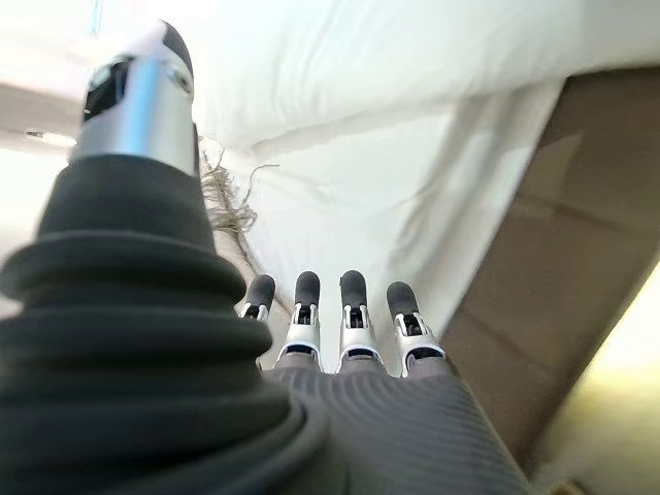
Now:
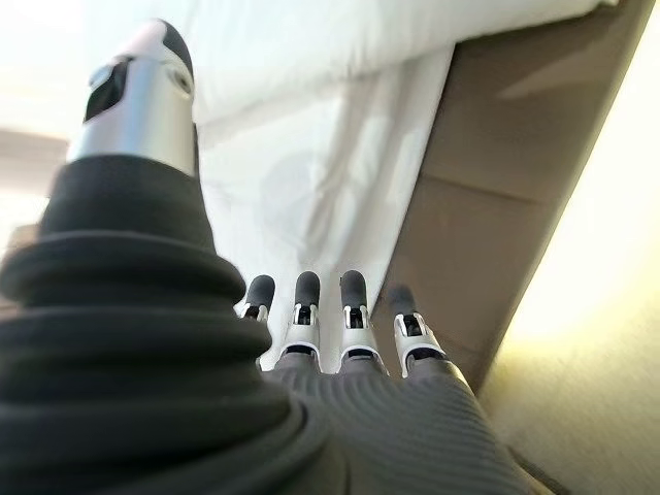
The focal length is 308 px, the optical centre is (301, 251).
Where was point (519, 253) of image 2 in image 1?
[618, 280]
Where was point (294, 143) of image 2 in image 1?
[397, 152]
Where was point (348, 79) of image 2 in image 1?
[462, 99]
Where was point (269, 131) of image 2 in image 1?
[373, 139]
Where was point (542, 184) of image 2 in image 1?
[652, 213]
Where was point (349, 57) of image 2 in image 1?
[469, 78]
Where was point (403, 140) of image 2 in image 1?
[507, 156]
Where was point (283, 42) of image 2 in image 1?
[406, 63]
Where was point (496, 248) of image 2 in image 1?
[594, 272]
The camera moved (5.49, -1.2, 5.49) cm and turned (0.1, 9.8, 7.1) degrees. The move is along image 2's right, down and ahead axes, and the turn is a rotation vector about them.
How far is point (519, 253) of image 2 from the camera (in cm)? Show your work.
Same point in image 1: (618, 280)
Lens distortion: small
Corrected for the turn = (618, 280) rotated by (-0.1, -9.8, -7.1) degrees = (526, 246)
Disparity in x = 526 − 519 = 7 px, too small to triangulate
Depth ≈ 39.9 cm
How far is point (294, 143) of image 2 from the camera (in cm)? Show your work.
Same point in image 1: (397, 152)
Lens distortion: small
Corrected for the turn = (397, 152) rotated by (-0.1, -9.8, -7.1) degrees = (329, 148)
Disparity in x = 329 − 294 = 35 px
Pixels from centre = 329 − 301 = 28 px
Depth = (focal length × move right − pixels from centre × move ahead) ÷ disparity = (308 × 5.49 − 28 × 5.49) ÷ 35 = (1690.92 − 153.72) ÷ 35 = 1537.2 ÷ 35 = 43.9 cm
